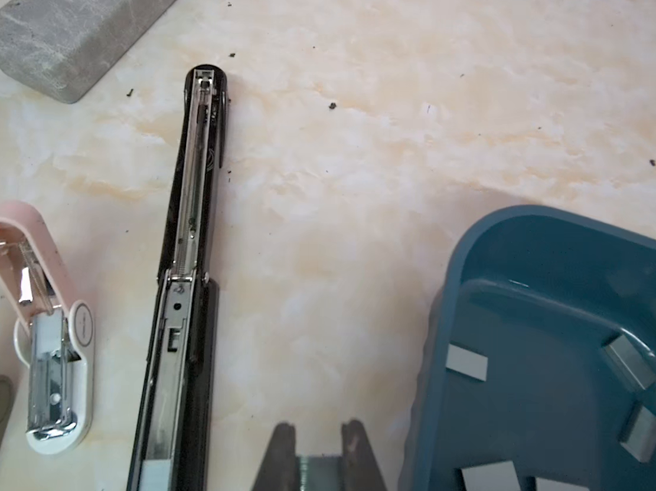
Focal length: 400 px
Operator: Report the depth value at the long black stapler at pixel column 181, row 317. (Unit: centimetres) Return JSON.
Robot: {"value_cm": 19.7}
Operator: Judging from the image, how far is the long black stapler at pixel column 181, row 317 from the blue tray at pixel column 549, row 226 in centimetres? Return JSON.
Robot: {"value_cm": 18.7}
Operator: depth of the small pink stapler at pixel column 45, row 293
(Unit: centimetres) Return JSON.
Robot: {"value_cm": 19.2}
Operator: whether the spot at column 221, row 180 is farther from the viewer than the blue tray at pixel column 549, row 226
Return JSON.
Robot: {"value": true}
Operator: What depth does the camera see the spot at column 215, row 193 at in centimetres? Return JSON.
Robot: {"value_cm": 23.8}
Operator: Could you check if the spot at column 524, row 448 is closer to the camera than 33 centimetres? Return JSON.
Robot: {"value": true}
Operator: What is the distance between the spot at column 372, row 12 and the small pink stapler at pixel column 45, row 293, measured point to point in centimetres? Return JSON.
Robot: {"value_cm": 31.5}
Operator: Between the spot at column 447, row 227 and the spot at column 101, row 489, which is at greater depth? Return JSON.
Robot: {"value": "spot at column 447, row 227"}
